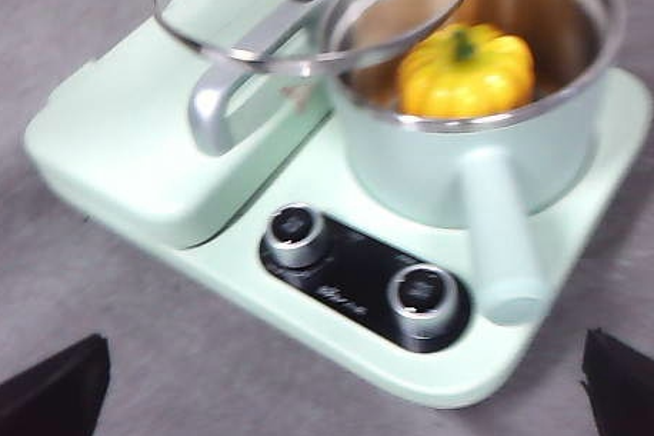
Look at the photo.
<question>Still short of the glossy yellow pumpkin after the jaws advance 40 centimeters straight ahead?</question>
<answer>No.</answer>
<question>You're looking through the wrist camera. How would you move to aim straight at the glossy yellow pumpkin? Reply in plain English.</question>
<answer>The gripper is lined up with the glossy yellow pumpkin once it moves 7.0 centimeters right and 0.7 centimeters up.</answer>
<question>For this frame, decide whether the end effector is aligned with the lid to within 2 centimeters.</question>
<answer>No.</answer>
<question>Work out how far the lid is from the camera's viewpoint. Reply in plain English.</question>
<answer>Measured from the camera, the lid is 36.8 centimeters away.</answer>
